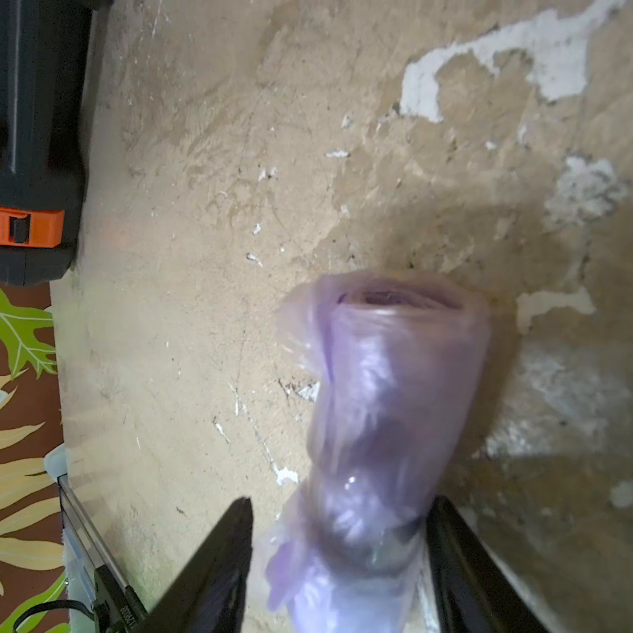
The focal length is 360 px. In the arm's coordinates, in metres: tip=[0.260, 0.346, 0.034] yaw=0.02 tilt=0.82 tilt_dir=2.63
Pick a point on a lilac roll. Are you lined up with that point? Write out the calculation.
Lilac roll: pixel (387, 394)
Spot straight below the gripper: (339, 518)
Offset right in the picture ≈ 0.017 m
Offset up in the picture ≈ 0.036 m
Picture right, in the arm's axes = (cos(yaw), sin(yaw)) = (cos(0.02), sin(0.02)) = (1.000, 0.020)
Picture up, in the arm's axes = (-sin(yaw), cos(yaw)) = (-0.020, 1.000)
Move = offset right × picture right + offset up × picture up = 0.017 × (1.000, 0.020) + 0.036 × (-0.020, 1.000) = (0.016, 0.036) m
New position = tip + move = (0.260, 0.346) + (0.016, 0.036) = (0.276, 0.382) m
Distance to move = √(0.016² + 0.036²) = 0.039 m
Lined up (within 0.02 m)? 0.039 ≥ 0.02, so no
